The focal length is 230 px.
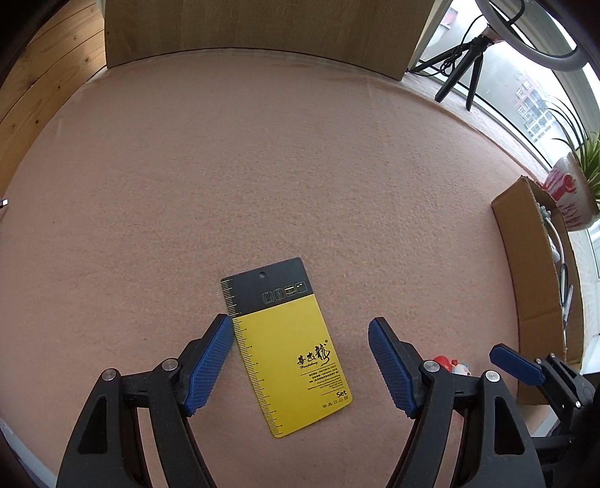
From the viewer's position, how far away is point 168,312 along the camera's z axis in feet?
0.378

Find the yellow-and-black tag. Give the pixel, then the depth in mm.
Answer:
(286,347), 121 mm

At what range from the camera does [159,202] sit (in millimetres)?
136

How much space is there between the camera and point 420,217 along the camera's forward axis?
175 mm

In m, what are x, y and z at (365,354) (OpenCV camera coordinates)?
(0.039, 0.060, 0.129)

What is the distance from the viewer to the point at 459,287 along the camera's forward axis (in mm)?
159

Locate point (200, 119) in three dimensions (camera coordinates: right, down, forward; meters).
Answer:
(-0.093, -0.125, 0.170)

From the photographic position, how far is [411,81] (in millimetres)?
312

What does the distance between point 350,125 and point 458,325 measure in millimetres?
206

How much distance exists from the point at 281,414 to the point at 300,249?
0.328 ft

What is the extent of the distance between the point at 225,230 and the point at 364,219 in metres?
0.097

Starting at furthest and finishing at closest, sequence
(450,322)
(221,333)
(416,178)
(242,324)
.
1. (416,178)
2. (450,322)
3. (242,324)
4. (221,333)

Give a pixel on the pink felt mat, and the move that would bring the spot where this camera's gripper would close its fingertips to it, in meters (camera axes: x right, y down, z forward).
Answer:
(262,168), offset (-0.028, -0.099, 0.030)

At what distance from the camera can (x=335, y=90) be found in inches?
8.77

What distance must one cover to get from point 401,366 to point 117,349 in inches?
6.06

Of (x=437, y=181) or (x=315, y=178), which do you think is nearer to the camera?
(x=315, y=178)

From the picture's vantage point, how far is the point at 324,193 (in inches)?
6.41

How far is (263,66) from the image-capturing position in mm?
223

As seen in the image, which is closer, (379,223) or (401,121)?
(379,223)
